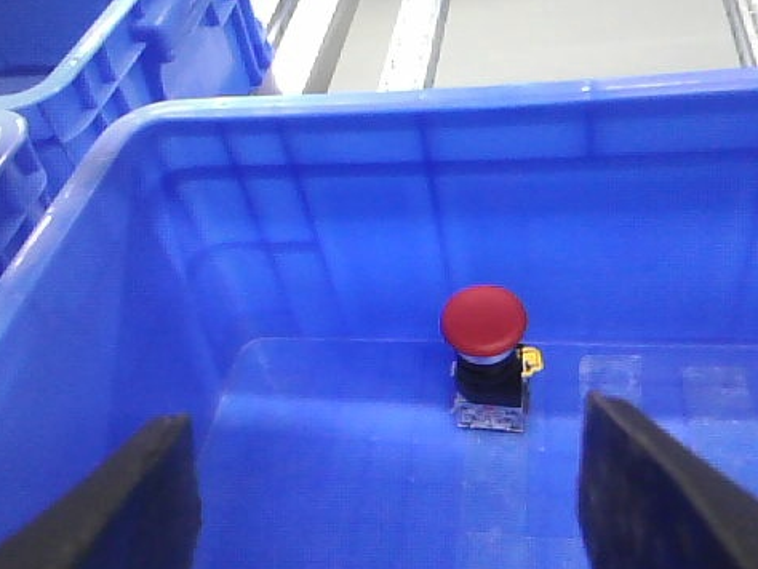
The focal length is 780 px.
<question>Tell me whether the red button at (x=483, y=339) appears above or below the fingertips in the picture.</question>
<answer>Above.</answer>
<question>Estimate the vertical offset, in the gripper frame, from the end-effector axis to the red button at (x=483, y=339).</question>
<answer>Down 8.1 centimeters.</answer>
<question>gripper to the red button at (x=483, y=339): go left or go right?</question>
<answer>Right.</answer>
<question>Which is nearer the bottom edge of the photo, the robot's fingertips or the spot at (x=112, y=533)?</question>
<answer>The spot at (x=112, y=533).</answer>
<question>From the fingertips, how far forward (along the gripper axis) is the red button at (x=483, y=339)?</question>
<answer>19.8 centimeters.</answer>
